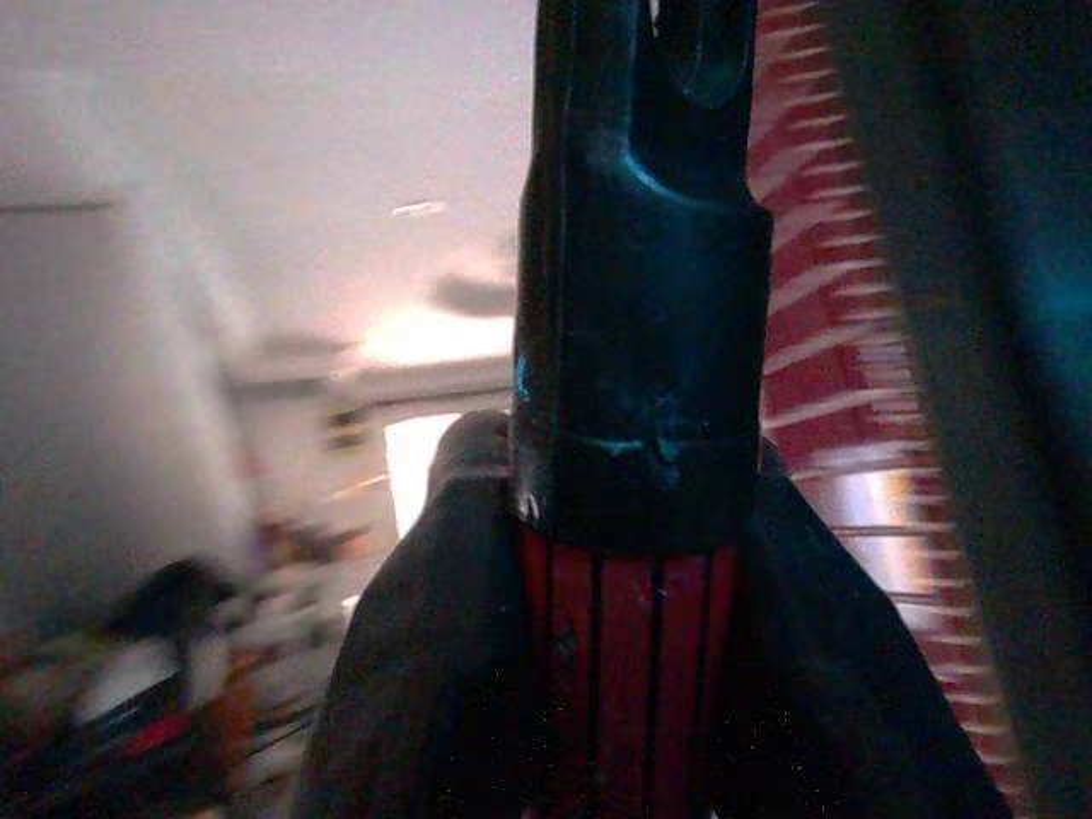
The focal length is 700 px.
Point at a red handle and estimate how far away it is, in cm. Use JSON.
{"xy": [627, 630], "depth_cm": 6.1}
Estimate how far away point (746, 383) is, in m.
0.060
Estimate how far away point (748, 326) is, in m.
0.059
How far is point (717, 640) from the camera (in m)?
0.062
